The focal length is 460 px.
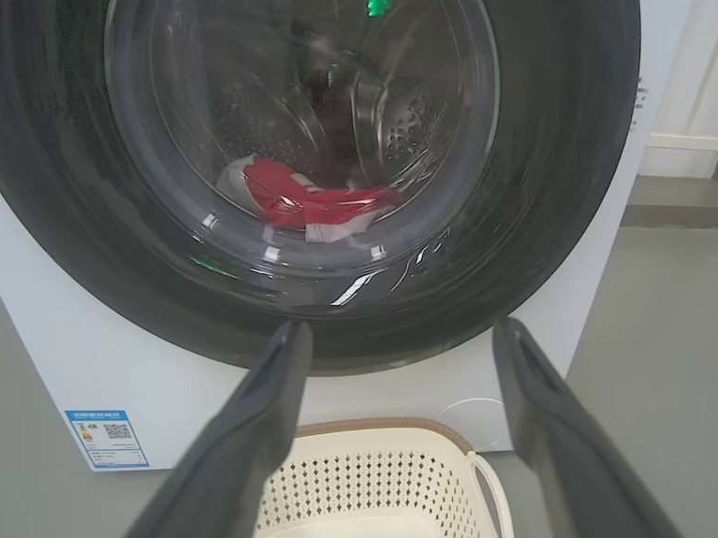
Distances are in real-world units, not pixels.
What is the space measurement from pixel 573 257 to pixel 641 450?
387 millimetres

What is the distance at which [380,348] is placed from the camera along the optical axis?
43.6 cm

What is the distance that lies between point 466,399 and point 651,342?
49.3 centimetres

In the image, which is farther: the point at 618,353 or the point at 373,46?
the point at 618,353

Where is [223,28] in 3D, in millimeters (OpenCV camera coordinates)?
(-114, -203, 388)

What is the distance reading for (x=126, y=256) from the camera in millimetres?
403

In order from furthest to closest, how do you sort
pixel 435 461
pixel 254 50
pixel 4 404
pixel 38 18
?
pixel 4 404 → pixel 435 461 → pixel 254 50 → pixel 38 18

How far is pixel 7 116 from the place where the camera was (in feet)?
1.096

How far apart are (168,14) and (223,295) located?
0.773 ft

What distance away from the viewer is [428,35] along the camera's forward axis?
1.176 feet

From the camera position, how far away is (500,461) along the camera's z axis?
62.6cm

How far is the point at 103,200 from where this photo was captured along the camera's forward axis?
0.385 m

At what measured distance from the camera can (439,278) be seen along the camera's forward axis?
408mm

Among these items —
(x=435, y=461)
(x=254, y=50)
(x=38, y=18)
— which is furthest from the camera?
(x=435, y=461)

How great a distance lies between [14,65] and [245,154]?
19.8 centimetres

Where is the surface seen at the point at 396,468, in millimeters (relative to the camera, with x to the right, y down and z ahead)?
(44, 236, 544)

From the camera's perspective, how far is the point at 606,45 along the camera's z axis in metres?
0.297

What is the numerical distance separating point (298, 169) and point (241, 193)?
6.5cm

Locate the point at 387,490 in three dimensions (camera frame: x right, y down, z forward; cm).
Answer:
(3.4, 27.0, 56.0)

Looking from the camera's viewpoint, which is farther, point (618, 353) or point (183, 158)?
point (618, 353)

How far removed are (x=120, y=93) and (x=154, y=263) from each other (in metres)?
0.140

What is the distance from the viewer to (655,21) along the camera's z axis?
1.066 ft
